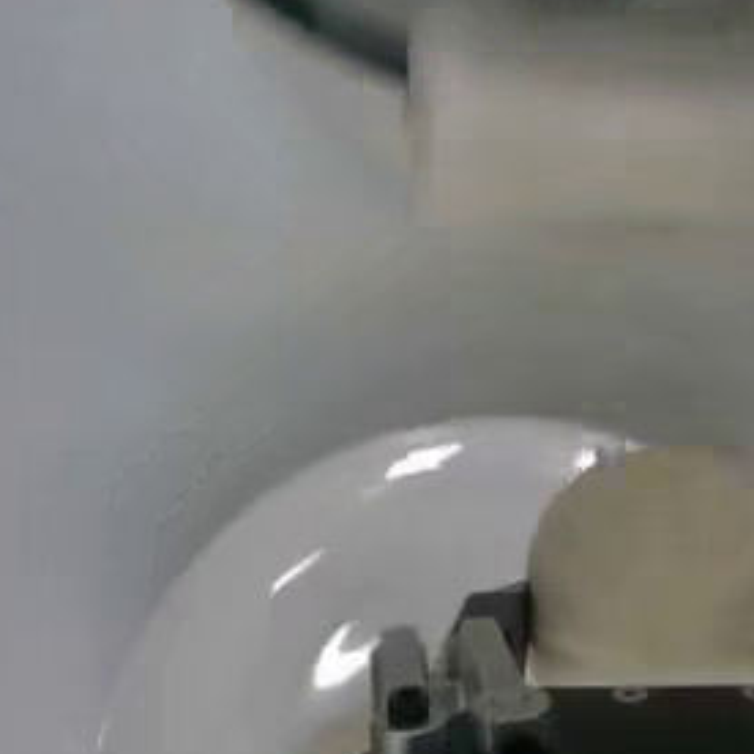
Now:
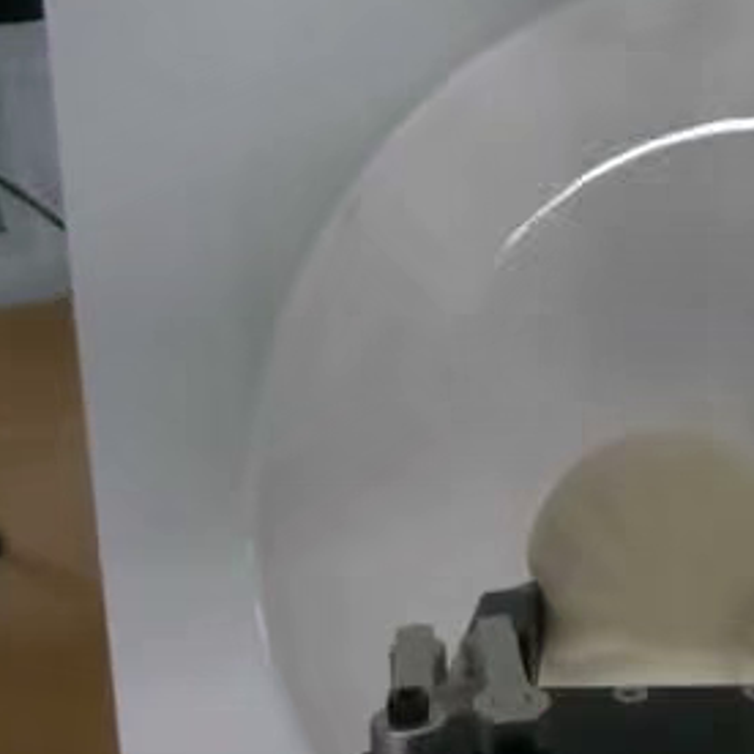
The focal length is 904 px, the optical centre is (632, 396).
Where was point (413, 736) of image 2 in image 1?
on the gripper
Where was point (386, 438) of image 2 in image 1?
[196, 747]
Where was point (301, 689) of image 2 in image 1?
out of view
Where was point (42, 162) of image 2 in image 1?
out of view
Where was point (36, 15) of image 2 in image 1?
out of view
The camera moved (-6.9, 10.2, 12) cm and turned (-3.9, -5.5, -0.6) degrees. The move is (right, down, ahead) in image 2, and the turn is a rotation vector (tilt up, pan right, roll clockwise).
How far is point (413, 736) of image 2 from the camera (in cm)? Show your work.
Match in image 1: it moves with the camera, so can't triangulate
Estimated depth ≈ 14.6 cm
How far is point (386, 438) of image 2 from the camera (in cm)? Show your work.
Match in image 1: (196, 747)
Lens distortion: small
Corrected for the turn = (196, 747) rotated by (3.9, 5.5, 0.6) degrees = (304, 662)
Disparity in y = 662 - 438 = 224 px
Pixels from centre = 662 - 396 = 266 px
Depth = (focal length × move down - pixels from centre × move ahead) / disparity = (904 × 10.2 - 266 × 12) / 224 = (9220.8 - 3192) / 224 = 6028.8 / 224 = 26.9 cm
